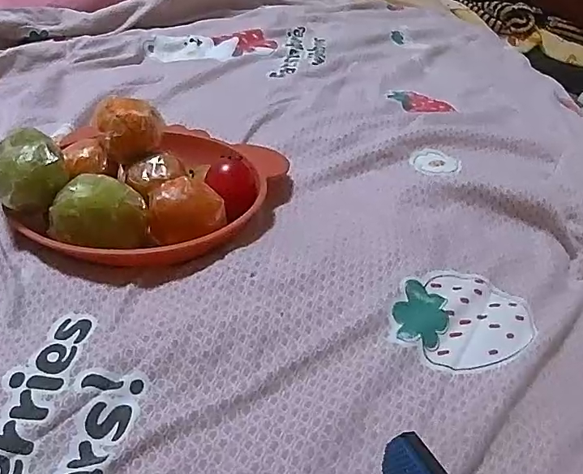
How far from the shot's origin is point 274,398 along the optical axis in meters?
0.176

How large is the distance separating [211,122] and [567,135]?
1.125 feet

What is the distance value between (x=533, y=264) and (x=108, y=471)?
0.790ft

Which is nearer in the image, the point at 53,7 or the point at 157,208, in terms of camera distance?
the point at 157,208

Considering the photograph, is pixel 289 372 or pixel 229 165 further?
pixel 229 165

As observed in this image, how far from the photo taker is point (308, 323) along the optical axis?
208 mm

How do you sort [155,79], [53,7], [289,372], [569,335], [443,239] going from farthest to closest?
[53,7] → [155,79] → [443,239] → [569,335] → [289,372]

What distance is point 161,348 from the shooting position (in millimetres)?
193

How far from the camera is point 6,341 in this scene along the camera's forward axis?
7.37 inches

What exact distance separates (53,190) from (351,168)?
0.181m

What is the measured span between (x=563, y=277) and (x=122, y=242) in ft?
0.811

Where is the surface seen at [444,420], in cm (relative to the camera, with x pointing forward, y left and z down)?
(17.2, -6.0, 6.5)

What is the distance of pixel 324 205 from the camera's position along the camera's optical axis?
28.0cm

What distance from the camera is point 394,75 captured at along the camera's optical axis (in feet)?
1.668

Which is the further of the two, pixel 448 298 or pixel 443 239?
pixel 443 239

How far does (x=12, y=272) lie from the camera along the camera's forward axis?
0.723 feet

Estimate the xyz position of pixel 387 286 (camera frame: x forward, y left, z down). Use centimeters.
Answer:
(22.4, -4.4, 2.2)

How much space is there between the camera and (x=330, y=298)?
0.218m

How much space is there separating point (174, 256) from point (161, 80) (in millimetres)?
258

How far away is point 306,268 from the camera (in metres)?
0.233

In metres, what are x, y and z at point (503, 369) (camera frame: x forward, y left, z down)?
(0.192, -0.092, 0.052)

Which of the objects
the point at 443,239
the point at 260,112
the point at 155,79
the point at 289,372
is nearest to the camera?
the point at 289,372

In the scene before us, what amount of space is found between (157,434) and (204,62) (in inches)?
16.48
